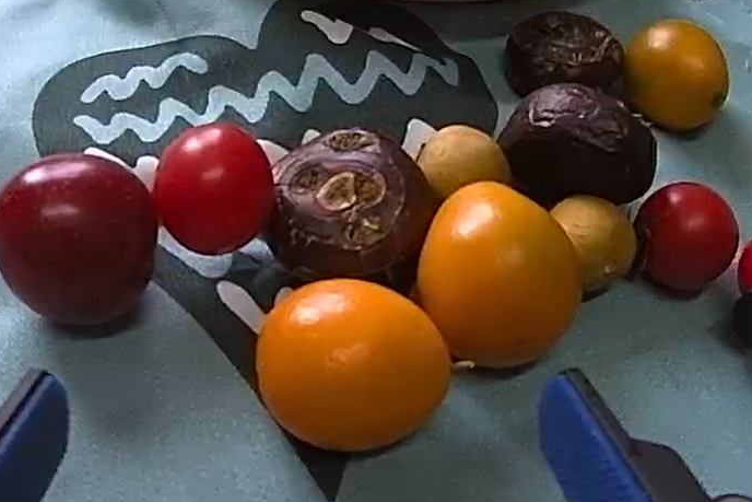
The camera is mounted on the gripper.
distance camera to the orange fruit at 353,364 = 12.2 cm.
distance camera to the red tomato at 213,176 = 14.8 cm.
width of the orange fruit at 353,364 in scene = 3.9 cm.
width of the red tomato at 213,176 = 2.7 cm.
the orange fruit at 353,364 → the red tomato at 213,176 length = 5.3 cm.
